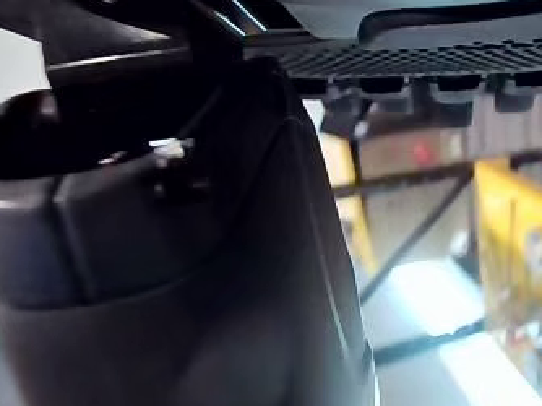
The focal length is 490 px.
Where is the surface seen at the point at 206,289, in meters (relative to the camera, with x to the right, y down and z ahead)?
(-0.006, 0.009, 0.055)

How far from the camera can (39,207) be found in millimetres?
50

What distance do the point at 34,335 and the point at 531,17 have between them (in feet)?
0.216

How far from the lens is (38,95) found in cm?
6.5

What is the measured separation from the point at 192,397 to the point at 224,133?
29 millimetres

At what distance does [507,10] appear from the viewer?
54mm

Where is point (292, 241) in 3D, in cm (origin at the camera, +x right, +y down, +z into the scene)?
(0.3, 0.5, 6.5)

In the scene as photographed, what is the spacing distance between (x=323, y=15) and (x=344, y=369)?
5.3 centimetres

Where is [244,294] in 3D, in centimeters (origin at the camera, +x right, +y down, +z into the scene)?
(-0.3, 1.0, 5.8)

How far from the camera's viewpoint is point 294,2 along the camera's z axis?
0.184 feet

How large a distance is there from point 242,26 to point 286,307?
3.9cm

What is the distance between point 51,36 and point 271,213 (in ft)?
0.110

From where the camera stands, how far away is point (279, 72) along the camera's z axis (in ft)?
0.232

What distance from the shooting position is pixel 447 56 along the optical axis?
0.257 feet

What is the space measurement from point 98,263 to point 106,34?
2.8 cm

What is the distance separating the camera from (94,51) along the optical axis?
6.3cm

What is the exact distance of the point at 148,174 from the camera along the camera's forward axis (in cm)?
5.1

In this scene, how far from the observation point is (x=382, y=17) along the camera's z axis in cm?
5.9
